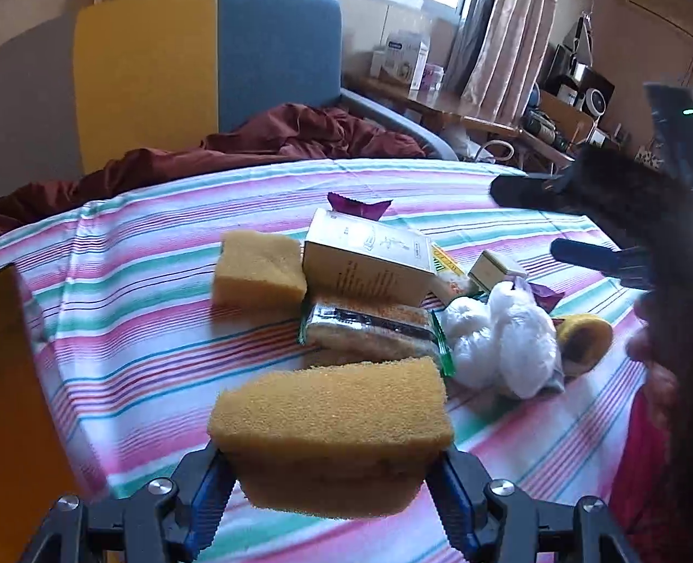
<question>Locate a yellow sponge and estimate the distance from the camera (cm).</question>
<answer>[332, 430], 8.6 centimetres</answer>
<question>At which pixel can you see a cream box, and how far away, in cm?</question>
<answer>[369, 261], 23.7 centimetres</answer>
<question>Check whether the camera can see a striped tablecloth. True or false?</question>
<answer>True</answer>
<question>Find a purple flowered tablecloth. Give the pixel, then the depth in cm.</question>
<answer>Not in the image</answer>
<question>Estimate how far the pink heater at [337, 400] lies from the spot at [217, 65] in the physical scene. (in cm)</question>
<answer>Not in frame</answer>
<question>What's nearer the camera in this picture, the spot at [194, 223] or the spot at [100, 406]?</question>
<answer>The spot at [100, 406]</answer>
